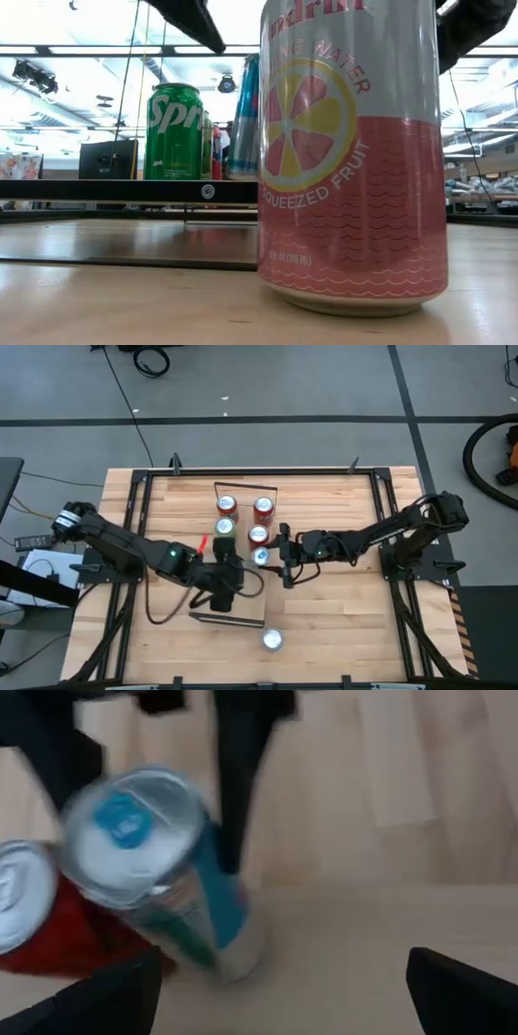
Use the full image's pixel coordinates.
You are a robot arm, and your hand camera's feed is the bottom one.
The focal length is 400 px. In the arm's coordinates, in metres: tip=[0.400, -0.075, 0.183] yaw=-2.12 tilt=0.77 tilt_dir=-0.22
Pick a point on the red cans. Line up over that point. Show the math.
Red cans: at (4, 913)
Where the gripper would land: (343, 1014)
Gap right in the picture ≈ -0.130 m
Gap up in the picture ≈ 0.036 m
Picture right, in the arm's axes = (cos(yaw), sin(yaw)) = (cos(-2.12), sin(-2.12)) = (-0.522, -0.853)
Picture up, in the arm's axes = (-sin(yaw), cos(yaw)) = (0.853, -0.522)
Move = gap right * picture right + gap up * picture up = -0.130 * (-0.522, -0.853) + 0.036 * (0.853, -0.522) = (0.099, 0.092) m
Goal = tip + move = (0.400, -0.075) + (0.099, 0.092) = (0.499, 0.017) m
Length of the move = sqrt(0.099^2 + 0.092^2) = 0.135 m
Already lined up (within 0.02 m)? 0.135 >= 0.02, so no
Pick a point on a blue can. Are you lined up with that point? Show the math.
Blue can: at (157, 867)
Where the gripper would land: (343, 1014)
Gap right in the picture ≈ -0.041 m
Gap up in the picture ≈ 0.034 m
Picture right, in the arm's axes = (cos(yaw), sin(yaw)) = (cos(-2.12), sin(-2.12)) = (-0.522, -0.853)
Picture up, in the arm's axes = (-sin(yaw), cos(yaw)) = (0.853, -0.522)
Move = gap right * picture right + gap up * picture up = -0.041 * (-0.522, -0.853) + 0.034 * (0.853, -0.522) = (0.050, 0.017) m
Goal = tip + move = (0.400, -0.075) + (0.050, 0.017) = (0.450, -0.058) m
Length of the move = sqrt(0.050^2 + 0.017^2) = 0.053 m
Lined up (within 0.02 m)? 0.053 >= 0.02, so no
